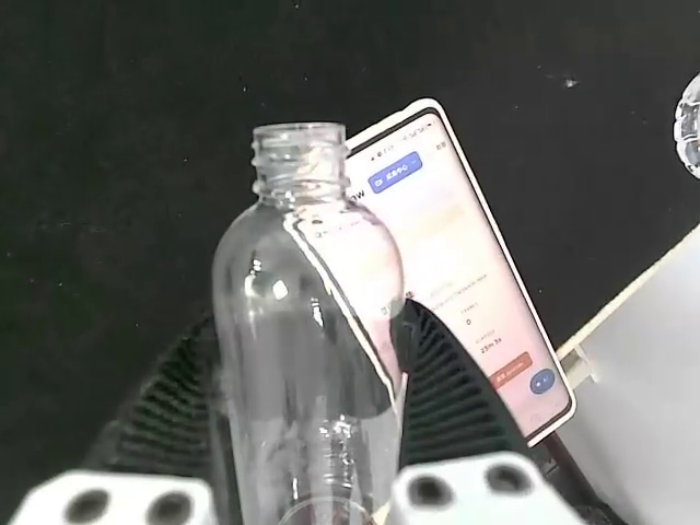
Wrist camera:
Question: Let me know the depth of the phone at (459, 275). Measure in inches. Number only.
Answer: 8.5

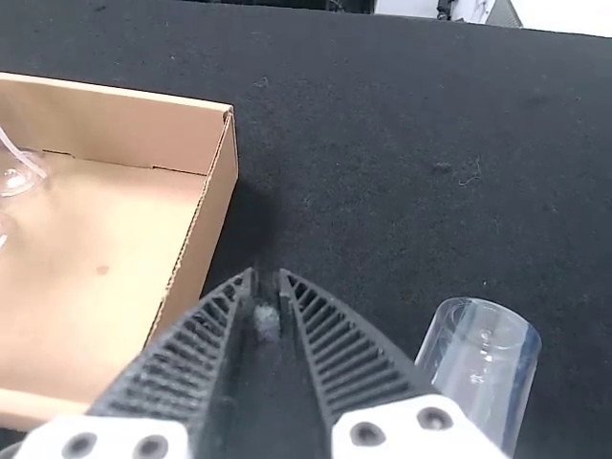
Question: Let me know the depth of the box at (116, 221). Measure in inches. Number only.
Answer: 9.3

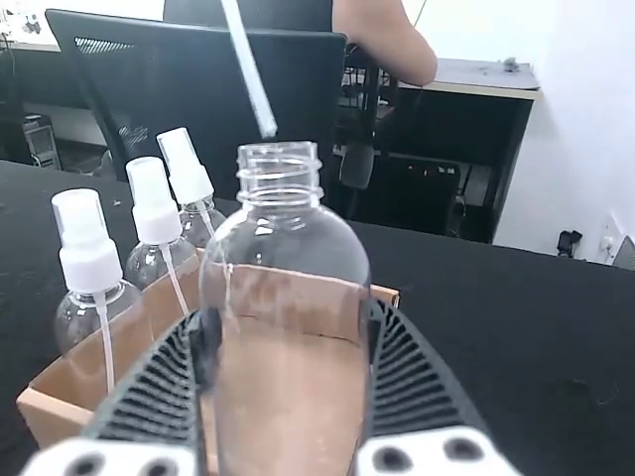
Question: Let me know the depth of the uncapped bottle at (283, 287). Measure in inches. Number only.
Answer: 4.3

